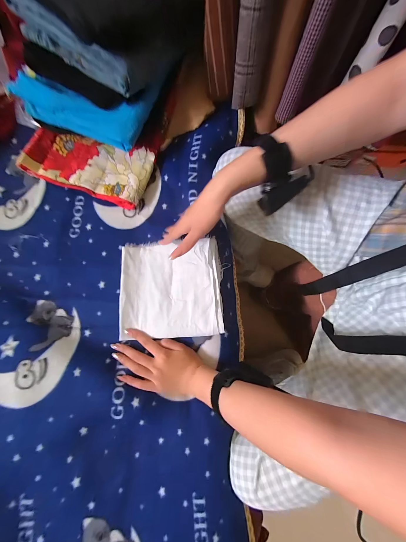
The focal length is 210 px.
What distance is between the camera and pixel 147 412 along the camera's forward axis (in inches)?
14.07

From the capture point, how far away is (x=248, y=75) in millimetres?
390

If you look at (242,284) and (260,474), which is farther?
(242,284)

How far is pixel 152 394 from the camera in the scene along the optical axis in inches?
14.32

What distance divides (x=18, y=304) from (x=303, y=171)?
0.55 m

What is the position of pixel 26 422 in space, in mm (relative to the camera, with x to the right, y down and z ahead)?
(-286, 247, 335)

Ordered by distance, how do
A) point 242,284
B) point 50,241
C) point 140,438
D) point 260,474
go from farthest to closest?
1. point 242,284
2. point 50,241
3. point 140,438
4. point 260,474

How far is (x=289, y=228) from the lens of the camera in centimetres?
39.8

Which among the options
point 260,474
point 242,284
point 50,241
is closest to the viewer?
point 260,474

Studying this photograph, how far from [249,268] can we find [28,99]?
662mm

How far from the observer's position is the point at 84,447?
339mm

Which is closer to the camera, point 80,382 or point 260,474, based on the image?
point 260,474

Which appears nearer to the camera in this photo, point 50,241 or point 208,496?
point 208,496

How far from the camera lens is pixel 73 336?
1.280 feet

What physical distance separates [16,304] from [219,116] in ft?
1.94

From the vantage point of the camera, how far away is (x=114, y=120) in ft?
1.28

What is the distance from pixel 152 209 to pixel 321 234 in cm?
35.3

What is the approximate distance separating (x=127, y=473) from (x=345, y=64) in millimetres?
868

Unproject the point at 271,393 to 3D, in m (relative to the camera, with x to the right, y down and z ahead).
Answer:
(0.082, 0.145, 0.245)

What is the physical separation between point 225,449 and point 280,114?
0.68 meters

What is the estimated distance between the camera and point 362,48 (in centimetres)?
38.6

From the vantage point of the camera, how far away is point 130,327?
39.6 cm

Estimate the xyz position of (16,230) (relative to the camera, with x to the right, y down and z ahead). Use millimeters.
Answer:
(-413, -90, 457)
